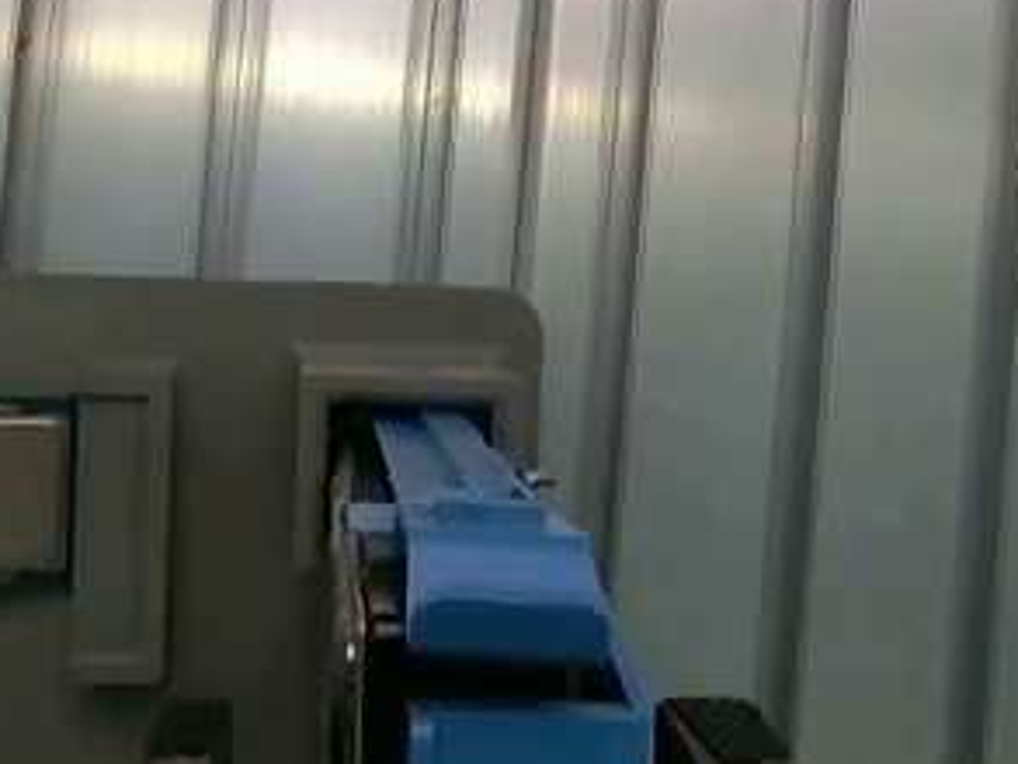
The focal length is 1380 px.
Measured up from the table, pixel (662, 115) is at 0 millimeters.
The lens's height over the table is 279 millimeters.
